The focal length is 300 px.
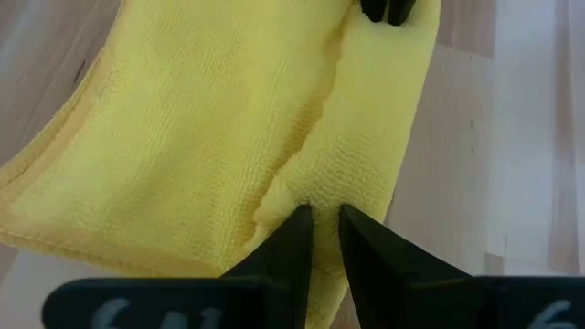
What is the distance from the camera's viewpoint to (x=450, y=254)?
0.402 feet

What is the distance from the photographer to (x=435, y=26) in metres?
0.13

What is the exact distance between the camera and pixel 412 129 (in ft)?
0.45

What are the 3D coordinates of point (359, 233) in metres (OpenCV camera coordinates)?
(0.018, 0.018, 0.080)

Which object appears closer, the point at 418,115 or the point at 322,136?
the point at 322,136

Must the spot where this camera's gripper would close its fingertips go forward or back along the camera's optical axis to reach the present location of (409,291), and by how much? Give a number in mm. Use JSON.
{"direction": "back", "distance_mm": 57}

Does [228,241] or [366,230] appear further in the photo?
[228,241]

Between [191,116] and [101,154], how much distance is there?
36mm

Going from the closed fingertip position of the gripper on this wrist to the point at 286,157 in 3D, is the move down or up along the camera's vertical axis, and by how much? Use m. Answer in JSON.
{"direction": "up", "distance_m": 0.023}

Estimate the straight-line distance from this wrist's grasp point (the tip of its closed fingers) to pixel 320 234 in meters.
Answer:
0.007

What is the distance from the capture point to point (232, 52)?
128mm

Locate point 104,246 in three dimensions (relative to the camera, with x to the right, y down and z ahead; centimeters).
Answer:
(-6.7, 2.8, 10.3)

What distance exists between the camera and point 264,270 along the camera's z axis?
0.201ft

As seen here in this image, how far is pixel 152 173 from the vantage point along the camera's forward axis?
11.0 centimetres

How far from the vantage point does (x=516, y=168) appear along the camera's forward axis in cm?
13.7

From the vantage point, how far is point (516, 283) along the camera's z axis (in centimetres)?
3.4

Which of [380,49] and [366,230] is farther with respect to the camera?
[380,49]

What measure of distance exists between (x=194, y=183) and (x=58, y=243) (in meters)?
0.05

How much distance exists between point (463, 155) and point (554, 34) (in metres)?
0.10

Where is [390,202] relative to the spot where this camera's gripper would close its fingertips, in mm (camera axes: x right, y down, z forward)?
(30, -4, 16)

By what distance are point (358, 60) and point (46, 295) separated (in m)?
0.15

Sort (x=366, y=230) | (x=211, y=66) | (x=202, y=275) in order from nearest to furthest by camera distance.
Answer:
(x=366, y=230) → (x=202, y=275) → (x=211, y=66)

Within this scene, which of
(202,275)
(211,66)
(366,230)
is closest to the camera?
(366,230)

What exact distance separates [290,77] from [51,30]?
0.11 meters

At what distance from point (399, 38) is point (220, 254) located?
11.5cm

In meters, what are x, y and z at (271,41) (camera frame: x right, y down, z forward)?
(-0.010, -0.055, 0.129)

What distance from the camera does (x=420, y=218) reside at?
4.92 inches
